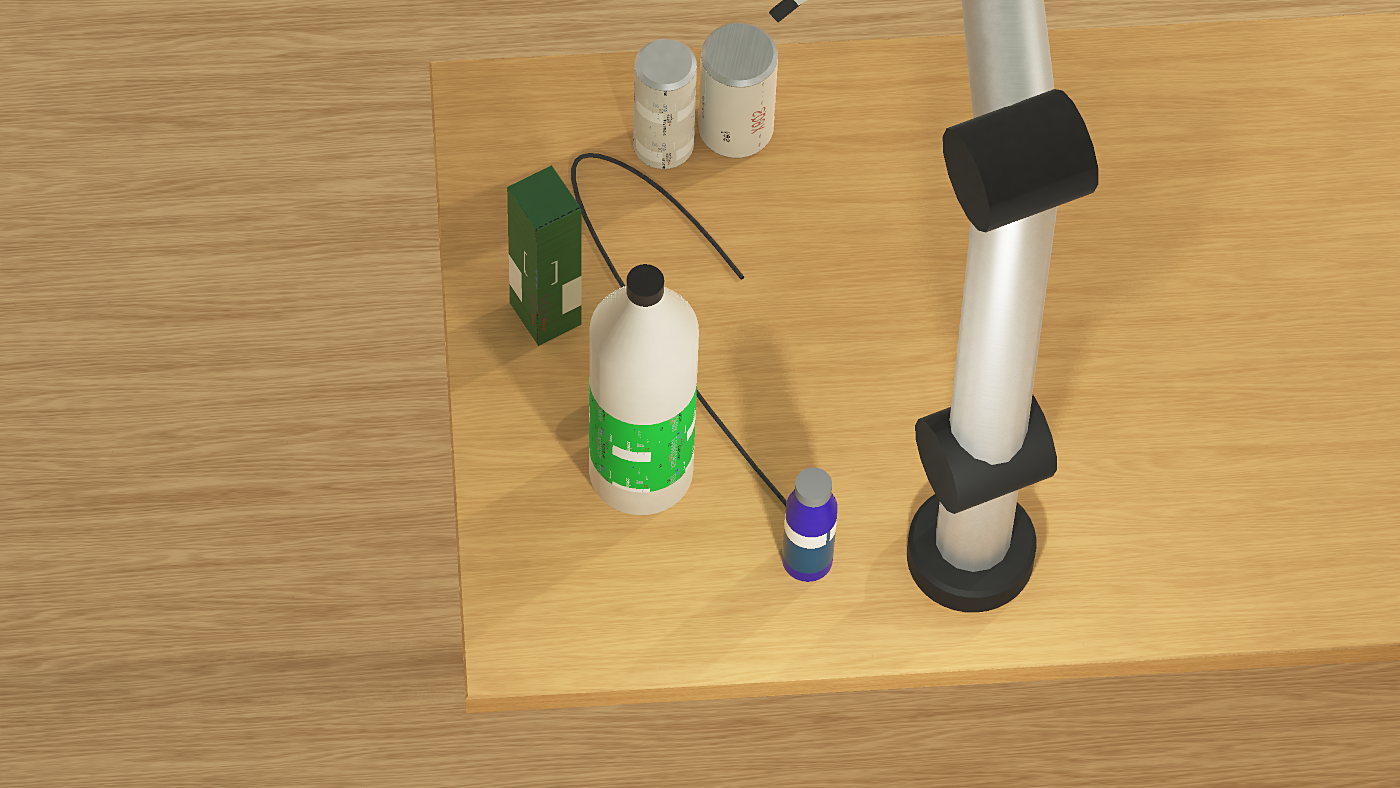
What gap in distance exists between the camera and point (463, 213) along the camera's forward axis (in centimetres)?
444.8

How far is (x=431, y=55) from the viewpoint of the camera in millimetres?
5248

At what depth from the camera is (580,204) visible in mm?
4451

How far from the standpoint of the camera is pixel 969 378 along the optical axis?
3.990 m

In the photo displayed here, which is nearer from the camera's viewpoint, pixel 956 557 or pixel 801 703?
pixel 956 557

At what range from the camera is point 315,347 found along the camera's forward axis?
199.82 inches

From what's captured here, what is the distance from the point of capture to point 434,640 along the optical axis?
16.137 feet

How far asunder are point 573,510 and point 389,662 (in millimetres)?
649

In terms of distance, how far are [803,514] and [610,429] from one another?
0.172m

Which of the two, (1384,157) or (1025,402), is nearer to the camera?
(1025,402)

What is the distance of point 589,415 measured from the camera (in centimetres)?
423.5

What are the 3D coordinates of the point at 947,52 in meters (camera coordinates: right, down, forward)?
(0.219, -0.302, 4.541)

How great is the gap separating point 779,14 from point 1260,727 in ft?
3.383

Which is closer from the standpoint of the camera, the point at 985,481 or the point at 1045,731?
the point at 985,481

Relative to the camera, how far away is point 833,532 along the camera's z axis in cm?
422.5

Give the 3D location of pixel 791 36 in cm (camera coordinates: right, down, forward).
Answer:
(9.4, -36.7, 526.8)

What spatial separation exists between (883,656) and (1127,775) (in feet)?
2.242
